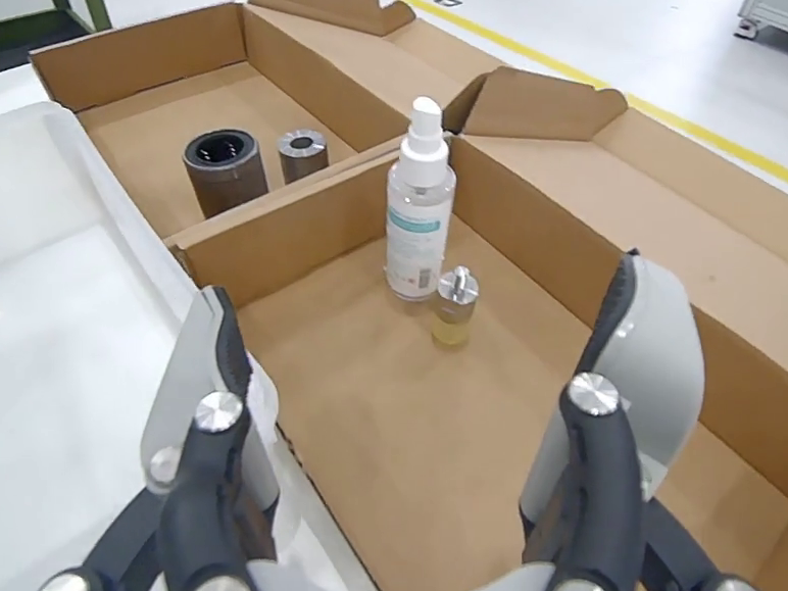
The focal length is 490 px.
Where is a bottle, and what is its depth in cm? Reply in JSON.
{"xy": [420, 186], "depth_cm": 27.5}
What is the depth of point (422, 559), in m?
0.241
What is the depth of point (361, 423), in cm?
28.7
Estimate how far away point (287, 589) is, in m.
0.061
